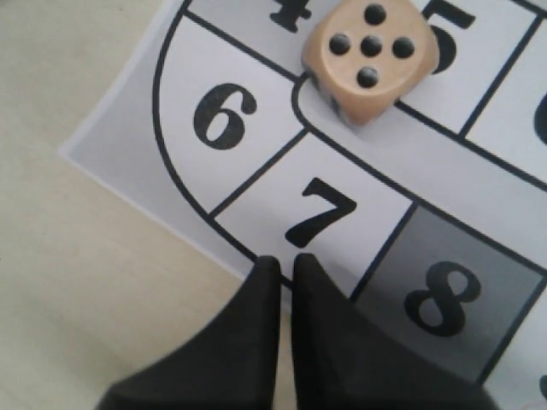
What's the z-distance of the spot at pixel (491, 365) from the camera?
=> Around 13.3 centimetres.
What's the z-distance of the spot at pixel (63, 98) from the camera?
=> Around 15.2 centimetres.
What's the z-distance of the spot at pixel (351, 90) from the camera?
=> Around 11.1 centimetres.
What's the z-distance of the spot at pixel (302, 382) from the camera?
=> Around 9.7 centimetres.
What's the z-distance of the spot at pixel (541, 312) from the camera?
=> Around 13.1 centimetres.
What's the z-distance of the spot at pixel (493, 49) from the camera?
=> Around 13.3 centimetres.
